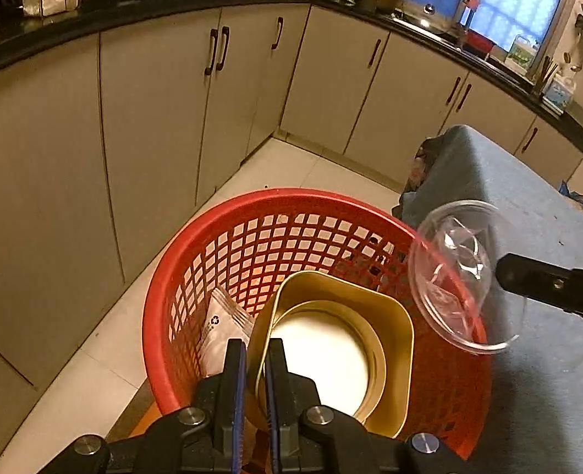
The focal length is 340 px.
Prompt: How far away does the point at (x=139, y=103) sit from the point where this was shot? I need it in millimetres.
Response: Roughly 595 millimetres.

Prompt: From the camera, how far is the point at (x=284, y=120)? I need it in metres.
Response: Roughly 1.659 metres.

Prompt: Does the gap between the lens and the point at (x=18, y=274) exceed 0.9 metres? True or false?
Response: False.

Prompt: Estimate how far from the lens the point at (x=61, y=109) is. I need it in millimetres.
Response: Roughly 404 millimetres.

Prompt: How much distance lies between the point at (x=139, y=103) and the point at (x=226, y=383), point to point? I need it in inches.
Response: Roughly 25.9 inches.

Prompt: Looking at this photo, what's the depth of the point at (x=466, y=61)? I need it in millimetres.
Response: Roughly 1158 millimetres.

